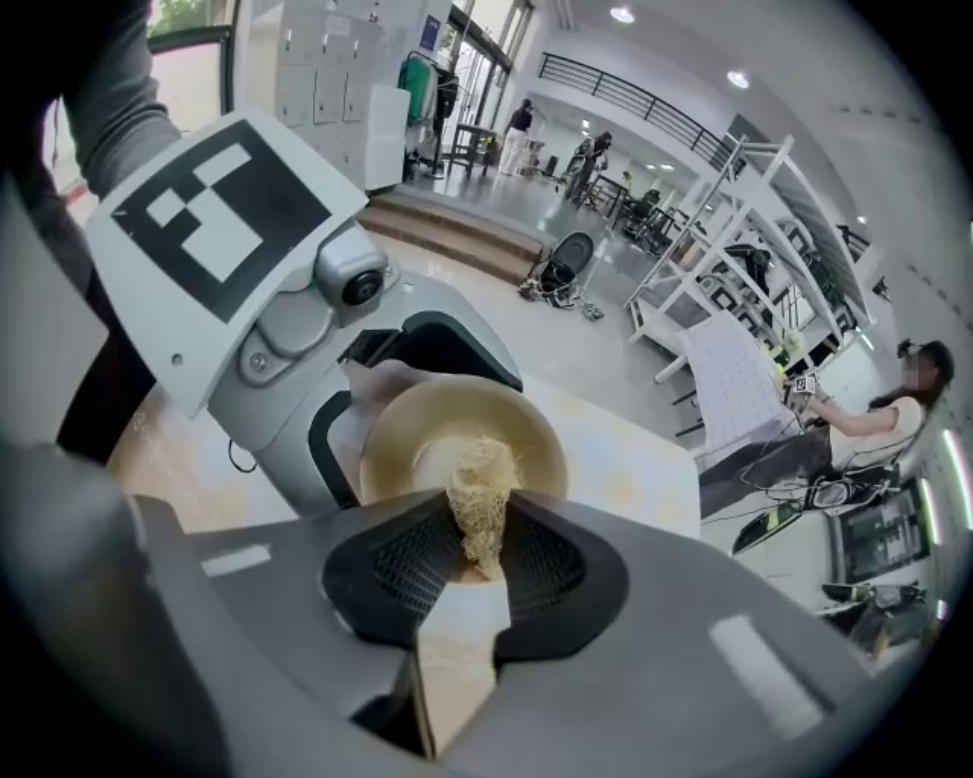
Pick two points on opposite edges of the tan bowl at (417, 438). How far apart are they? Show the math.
Physical size ≈ 11.5 cm
Edges: (367, 440), (556, 435)
Apparent size = sqrt((556 - 367)^2 + (440 - 435)^2) = 189 px
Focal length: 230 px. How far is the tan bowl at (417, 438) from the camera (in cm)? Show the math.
Distance from the camera = focal length * physical size / apparent size = 230 * 11.5 / 189 = 14.0 cm
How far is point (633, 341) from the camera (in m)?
1.73
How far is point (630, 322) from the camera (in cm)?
193.3
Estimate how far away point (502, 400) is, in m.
0.15
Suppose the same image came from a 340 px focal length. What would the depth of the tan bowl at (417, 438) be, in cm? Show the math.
Distance from the camera = focal length * physical size / apparent size = 340 * 11.5 / 189 = 20.7 cm
